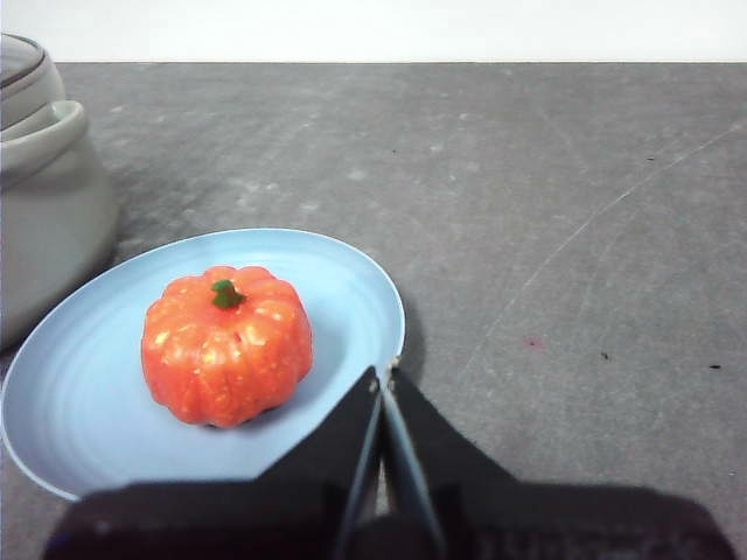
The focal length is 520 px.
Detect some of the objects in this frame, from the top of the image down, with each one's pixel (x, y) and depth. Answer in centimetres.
- gray ceramic pot: [58, 205], 29.2 cm
- orange pumpkin: [223, 345], 22.5 cm
- light blue plate: [79, 418], 26.1 cm

